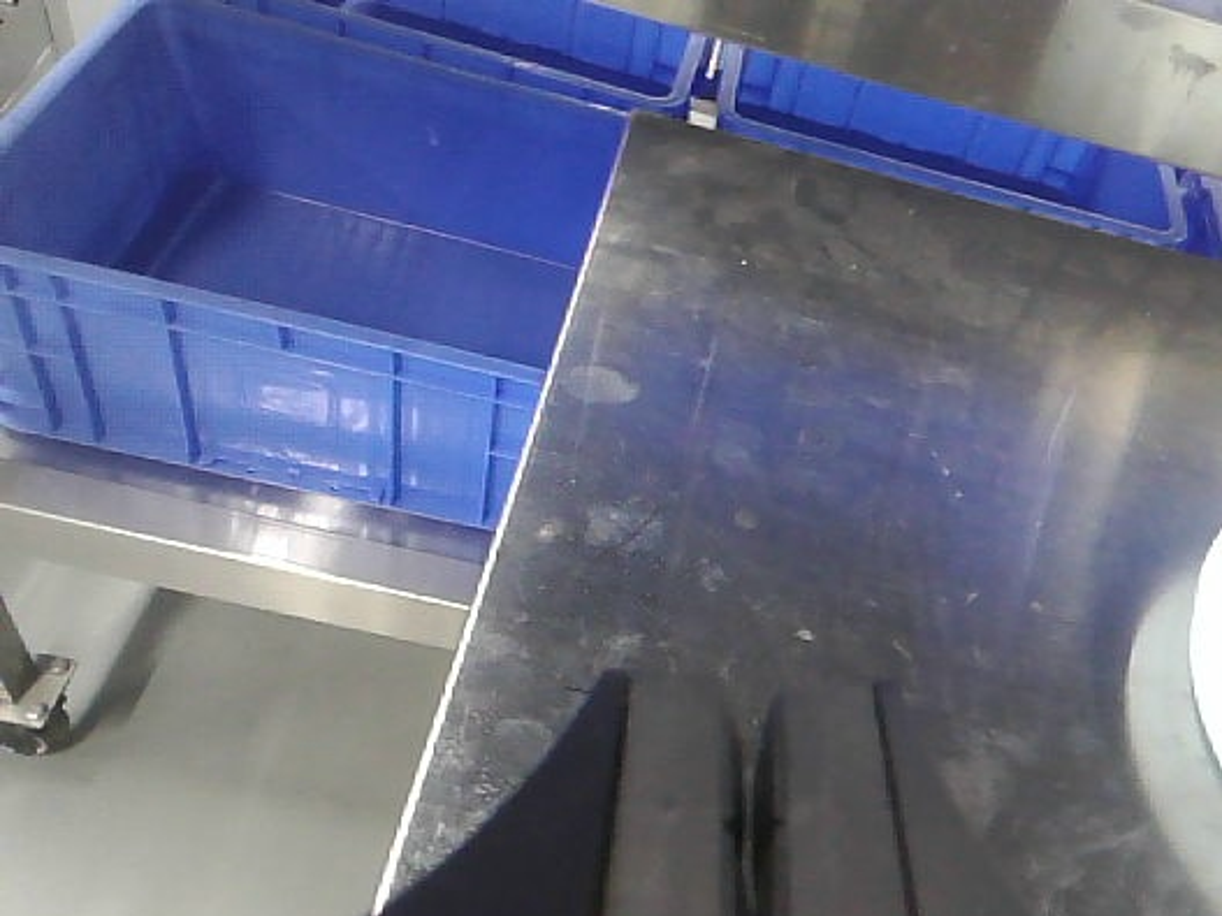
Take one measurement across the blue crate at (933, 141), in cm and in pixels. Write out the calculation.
True size ≈ 41.5 cm
Edges: (722, 85), (1183, 209)
Size in pixels = √((1183 − 722)² + (209 − 85)²) = 477 px
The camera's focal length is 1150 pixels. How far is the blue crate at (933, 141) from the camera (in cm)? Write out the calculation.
Depth = focal length × true size ÷ size in pixels = 1150 × 41.5 ÷ 477 = 100.1 cm
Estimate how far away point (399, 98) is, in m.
0.929
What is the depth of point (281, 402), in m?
0.753
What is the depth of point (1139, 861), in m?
0.318
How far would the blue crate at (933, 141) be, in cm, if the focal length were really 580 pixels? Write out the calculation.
Depth = focal length × true size ÷ size in pixels = 580 × 41.5 ÷ 477 = 50.5 cm
